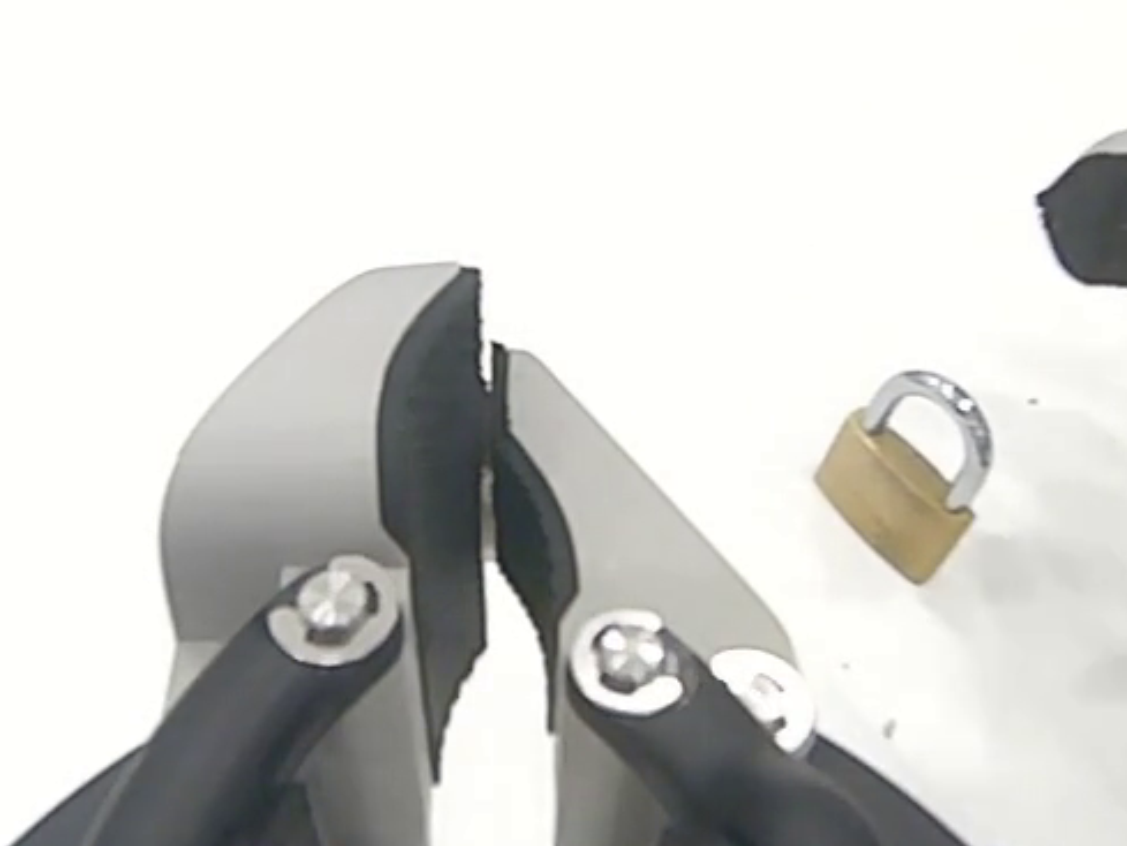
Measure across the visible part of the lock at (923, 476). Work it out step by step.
True size ≈ 4.3 cm
Edge pixels: (853, 414), (972, 519)
Size in pixels = √((972 - 853)² + (519 - 414)²) = 159 px
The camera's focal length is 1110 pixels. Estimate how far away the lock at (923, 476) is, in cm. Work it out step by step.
Depth = focal length · true size / size in pixels = 1110 · 4.3 / 159 = 30.0 cm
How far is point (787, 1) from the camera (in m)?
0.522
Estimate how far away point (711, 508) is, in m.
0.333
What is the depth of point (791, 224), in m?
0.421
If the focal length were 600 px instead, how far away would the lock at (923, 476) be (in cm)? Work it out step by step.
Depth = focal length · true size / size in pixels = 600 · 4.3 / 159 = 16.2 cm
